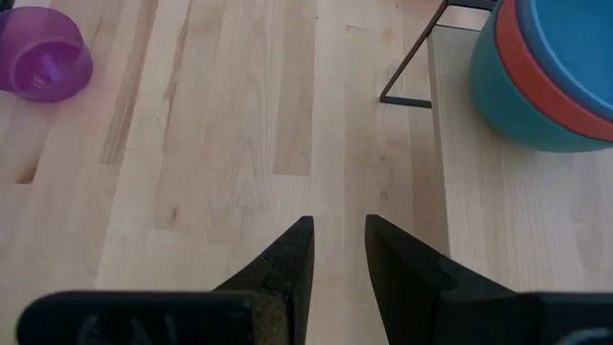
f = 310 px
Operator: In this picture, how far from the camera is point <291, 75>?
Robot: 44.5cm.
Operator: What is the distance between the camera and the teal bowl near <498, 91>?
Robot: 22.8cm.
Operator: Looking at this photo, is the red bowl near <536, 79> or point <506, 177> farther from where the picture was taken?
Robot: Point <506, 177>.
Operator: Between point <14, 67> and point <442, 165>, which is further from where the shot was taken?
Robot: Point <14, 67>.
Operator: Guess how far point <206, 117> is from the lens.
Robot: 41.1cm.
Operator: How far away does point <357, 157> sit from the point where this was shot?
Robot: 42.1cm.
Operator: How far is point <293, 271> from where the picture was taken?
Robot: 6.5cm.
